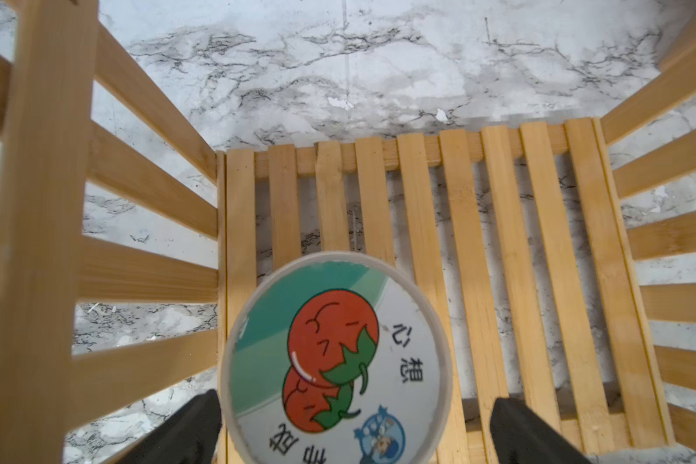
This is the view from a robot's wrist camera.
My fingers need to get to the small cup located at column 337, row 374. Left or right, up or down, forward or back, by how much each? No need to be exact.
1 cm to the left, then 0 cm up, then 1 cm forward
